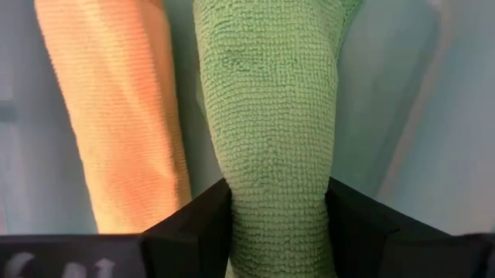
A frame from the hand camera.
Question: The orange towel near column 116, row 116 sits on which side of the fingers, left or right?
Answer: left

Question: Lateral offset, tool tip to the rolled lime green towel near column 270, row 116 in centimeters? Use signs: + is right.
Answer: -0.3

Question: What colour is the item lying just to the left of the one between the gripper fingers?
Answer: Orange

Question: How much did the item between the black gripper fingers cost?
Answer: Can't tell from the photo

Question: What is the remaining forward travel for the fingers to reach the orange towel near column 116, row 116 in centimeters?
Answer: 1.2

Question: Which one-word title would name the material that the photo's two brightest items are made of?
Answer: Fabric

